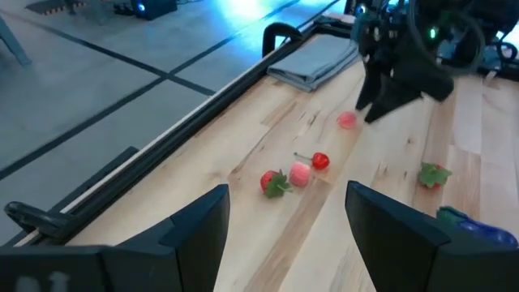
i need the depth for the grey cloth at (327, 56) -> 0.595 meters
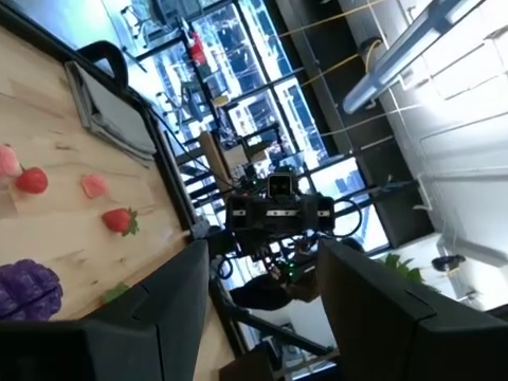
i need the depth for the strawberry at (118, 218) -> 0.438 meters
